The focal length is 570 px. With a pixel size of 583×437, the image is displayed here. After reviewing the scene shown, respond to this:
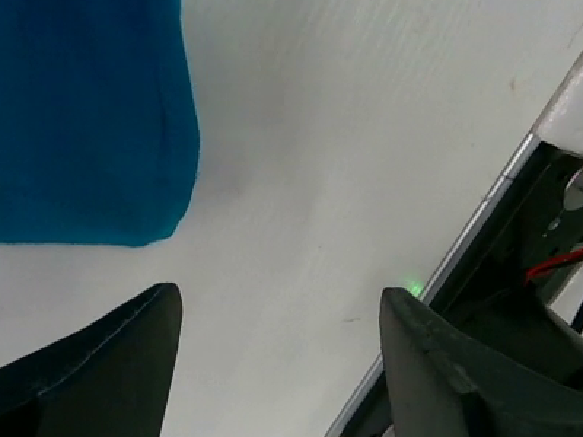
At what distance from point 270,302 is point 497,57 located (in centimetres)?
12.4

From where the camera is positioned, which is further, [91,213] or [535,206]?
[535,206]

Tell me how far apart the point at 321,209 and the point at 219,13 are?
0.271ft

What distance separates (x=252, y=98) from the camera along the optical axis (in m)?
0.166

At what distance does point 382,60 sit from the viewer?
0.587 feet

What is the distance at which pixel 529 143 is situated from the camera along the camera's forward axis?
24.1 centimetres

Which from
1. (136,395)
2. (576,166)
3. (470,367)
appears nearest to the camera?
(470,367)

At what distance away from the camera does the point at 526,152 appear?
24.4cm

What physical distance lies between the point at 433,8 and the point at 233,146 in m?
0.075

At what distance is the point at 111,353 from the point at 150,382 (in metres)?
0.027

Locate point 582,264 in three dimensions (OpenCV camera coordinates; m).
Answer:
(0.173, 0.027, 0.333)

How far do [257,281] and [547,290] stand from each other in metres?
0.187

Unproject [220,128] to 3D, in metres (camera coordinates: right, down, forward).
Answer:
(-0.020, -0.026, 0.167)

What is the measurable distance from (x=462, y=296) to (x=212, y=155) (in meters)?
0.167

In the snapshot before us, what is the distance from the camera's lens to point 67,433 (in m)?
0.081

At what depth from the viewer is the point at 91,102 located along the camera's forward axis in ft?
0.459

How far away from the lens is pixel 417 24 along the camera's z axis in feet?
0.579

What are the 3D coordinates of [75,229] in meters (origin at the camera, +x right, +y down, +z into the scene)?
(-0.060, 0.003, 0.158)

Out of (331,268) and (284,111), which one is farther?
(331,268)

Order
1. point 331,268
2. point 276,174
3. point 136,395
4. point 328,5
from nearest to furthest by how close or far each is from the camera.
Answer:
1. point 136,395
2. point 328,5
3. point 276,174
4. point 331,268

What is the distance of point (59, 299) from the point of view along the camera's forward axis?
0.177 m

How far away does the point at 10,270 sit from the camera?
0.536 ft

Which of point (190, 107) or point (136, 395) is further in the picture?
point (190, 107)
